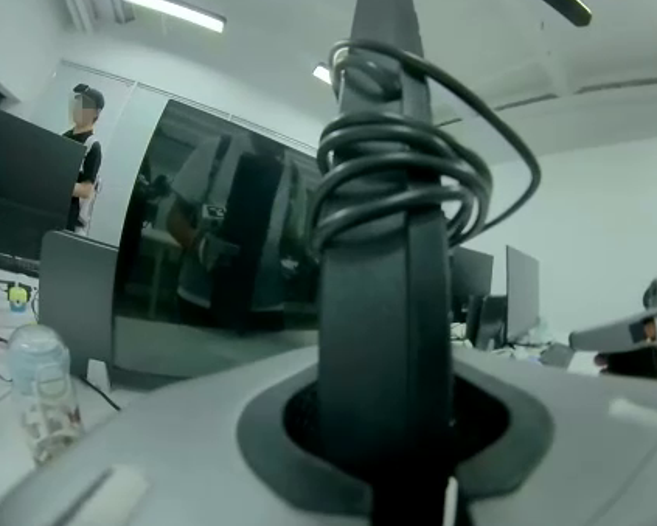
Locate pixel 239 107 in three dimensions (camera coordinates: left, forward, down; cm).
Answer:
(113.9, 242.4, -178.7)

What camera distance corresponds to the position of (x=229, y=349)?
1.086 ft

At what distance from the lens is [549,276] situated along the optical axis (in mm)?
1626

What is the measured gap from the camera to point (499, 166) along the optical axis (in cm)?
222.2

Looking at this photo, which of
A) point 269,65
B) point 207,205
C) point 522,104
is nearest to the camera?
point 207,205

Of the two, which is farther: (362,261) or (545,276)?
(545,276)

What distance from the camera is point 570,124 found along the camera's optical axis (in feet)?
4.32

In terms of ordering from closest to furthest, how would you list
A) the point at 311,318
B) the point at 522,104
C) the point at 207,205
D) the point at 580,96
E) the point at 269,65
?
1. the point at 207,205
2. the point at 311,318
3. the point at 580,96
4. the point at 522,104
5. the point at 269,65

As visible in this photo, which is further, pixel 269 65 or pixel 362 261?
pixel 269 65

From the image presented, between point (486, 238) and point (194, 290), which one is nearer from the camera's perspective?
point (194, 290)

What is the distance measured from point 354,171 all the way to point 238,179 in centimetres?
26.6

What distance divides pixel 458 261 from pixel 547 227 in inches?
66.39

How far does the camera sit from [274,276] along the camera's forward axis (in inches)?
13.44

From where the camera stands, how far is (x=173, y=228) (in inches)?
10.90

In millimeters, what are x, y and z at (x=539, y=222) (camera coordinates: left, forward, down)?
(-2101, 1726, -344)

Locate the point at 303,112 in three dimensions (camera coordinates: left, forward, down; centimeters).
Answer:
(40.3, 273.4, -195.7)

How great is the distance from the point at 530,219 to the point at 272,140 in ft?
8.66

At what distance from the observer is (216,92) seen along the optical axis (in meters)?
2.28

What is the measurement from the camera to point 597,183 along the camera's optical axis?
116.5cm

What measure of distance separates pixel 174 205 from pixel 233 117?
9.287 ft

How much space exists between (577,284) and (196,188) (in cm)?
259.1

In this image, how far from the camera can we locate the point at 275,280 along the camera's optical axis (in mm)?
343

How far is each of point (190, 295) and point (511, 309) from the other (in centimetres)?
94.5
